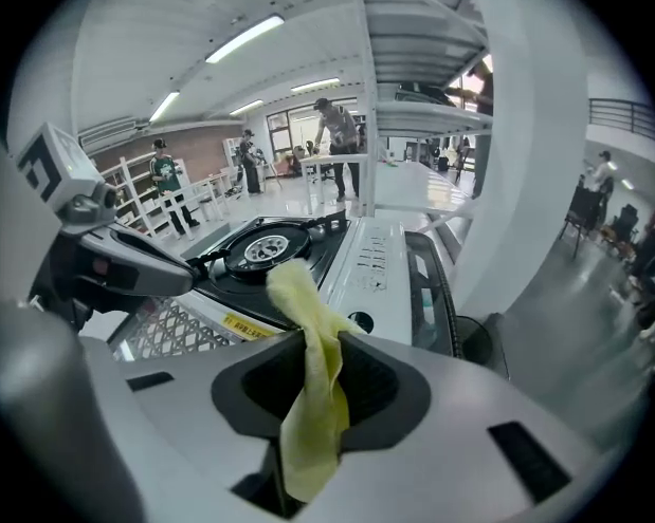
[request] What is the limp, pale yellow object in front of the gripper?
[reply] A cloth
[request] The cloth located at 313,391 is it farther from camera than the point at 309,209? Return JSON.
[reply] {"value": false}
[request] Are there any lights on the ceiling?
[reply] Yes, there are.
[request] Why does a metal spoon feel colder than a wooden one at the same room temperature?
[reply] Metal conducts heat away from your hand faster than wood does.
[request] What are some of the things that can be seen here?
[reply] Yellow cloth, gas stove, robot arm, people, white shelves
